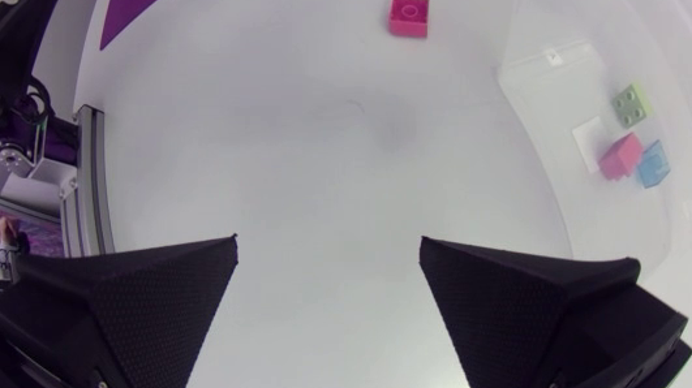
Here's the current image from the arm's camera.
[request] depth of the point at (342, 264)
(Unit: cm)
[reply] 21.6 centimetres.
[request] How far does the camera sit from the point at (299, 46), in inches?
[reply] 9.8 inches.
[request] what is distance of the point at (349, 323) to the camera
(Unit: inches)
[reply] 8.2 inches.
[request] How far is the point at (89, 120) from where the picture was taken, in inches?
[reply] 10.8 inches.
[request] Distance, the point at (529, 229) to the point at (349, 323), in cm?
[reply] 15.1 centimetres.
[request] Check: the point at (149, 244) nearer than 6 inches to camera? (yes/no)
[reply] No.
